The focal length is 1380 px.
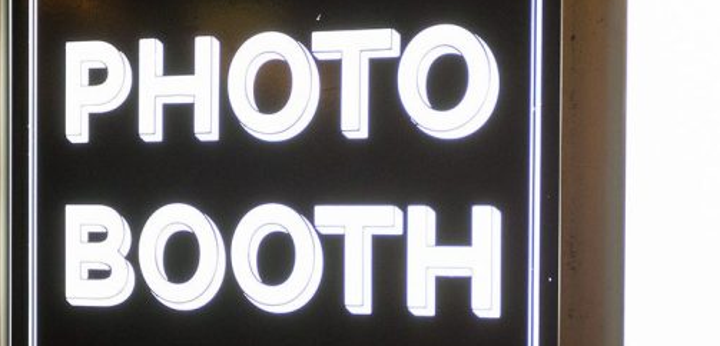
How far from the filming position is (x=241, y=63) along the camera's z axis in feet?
4.71

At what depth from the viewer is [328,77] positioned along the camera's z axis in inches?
55.5

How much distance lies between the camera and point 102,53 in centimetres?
151

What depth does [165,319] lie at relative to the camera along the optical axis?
147 cm

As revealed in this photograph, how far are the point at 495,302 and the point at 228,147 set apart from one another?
12.8 inches

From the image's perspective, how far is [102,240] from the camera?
151 centimetres

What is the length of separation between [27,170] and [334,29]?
39cm

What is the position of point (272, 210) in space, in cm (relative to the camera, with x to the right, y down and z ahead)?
(-9, 4, 141)

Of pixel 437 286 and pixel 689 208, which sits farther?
pixel 689 208

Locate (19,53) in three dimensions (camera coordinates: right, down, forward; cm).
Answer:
(-37, -13, 156)

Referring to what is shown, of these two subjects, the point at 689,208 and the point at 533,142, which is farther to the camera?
the point at 689,208

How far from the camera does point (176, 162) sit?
147 cm

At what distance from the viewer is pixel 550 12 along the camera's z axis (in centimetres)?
133

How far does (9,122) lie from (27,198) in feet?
0.28

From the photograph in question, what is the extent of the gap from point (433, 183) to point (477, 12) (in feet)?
0.57

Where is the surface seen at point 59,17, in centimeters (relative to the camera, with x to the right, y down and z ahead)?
(-33, -17, 154)

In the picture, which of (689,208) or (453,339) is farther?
(689,208)

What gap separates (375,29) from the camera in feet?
4.56

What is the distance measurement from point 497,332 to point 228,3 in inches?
17.4

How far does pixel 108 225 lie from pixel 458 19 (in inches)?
17.4

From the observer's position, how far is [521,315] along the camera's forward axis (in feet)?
4.33
